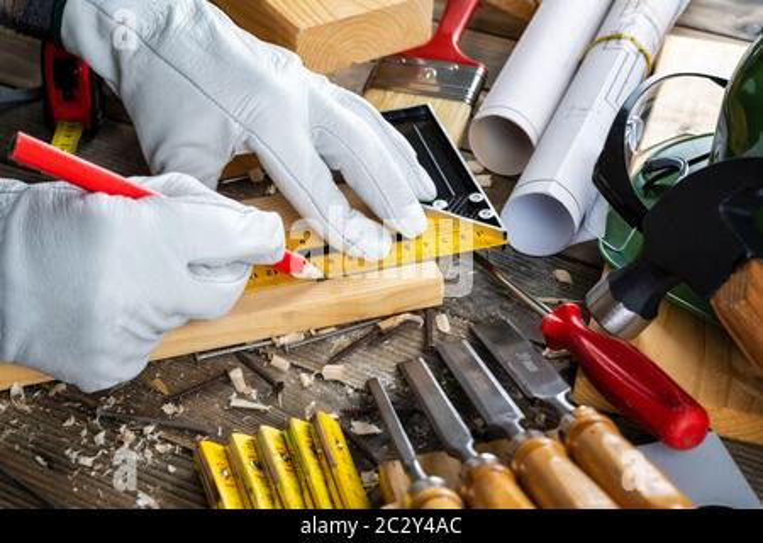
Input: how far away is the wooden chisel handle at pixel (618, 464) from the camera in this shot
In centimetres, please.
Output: ~74.4 centimetres.
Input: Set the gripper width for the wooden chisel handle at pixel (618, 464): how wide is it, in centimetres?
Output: ~2.8 centimetres.
